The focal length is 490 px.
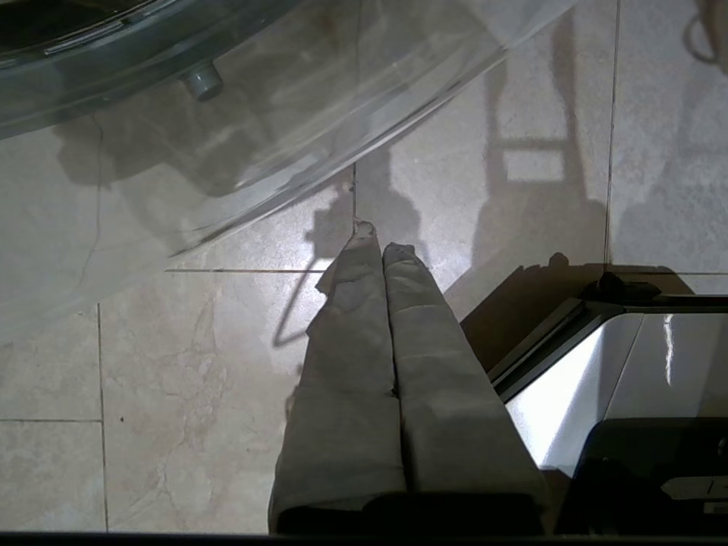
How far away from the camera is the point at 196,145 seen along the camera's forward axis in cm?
62.6

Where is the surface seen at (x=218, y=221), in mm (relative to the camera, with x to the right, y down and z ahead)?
(-192, -68, 634)

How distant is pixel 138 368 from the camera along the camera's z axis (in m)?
0.640

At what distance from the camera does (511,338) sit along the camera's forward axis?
670 mm

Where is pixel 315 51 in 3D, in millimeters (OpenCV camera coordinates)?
(-63, -282, 628)

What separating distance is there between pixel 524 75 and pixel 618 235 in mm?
244

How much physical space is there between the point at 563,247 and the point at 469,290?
0.137 metres

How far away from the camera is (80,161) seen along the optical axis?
24.33 inches

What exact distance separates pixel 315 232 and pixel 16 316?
416 mm

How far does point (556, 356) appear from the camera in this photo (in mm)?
417

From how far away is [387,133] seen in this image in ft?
2.103

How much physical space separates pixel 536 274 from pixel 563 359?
26.7 cm

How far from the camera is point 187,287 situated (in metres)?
0.638

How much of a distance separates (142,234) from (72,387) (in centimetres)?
22.8

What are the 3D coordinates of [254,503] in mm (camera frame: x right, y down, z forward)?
(-151, 318, 661)

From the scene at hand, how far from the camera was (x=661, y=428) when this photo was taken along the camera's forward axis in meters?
0.427

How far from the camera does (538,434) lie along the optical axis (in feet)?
1.392
